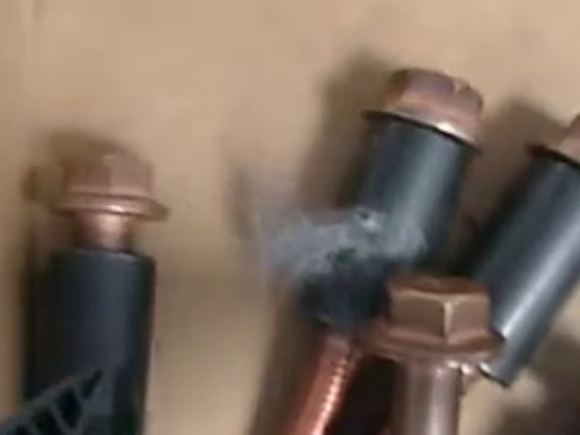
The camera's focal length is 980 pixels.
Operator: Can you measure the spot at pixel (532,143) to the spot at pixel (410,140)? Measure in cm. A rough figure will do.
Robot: 2 centimeters
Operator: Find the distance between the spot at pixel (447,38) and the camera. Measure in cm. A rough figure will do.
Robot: 18 centimeters
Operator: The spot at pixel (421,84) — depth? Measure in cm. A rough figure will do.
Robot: 16 centimeters
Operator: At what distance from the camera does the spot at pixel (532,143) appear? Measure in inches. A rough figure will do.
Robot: 6 inches
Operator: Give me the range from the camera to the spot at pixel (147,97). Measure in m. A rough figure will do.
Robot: 0.18 meters
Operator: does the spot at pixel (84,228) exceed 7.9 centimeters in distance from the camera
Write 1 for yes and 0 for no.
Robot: 1
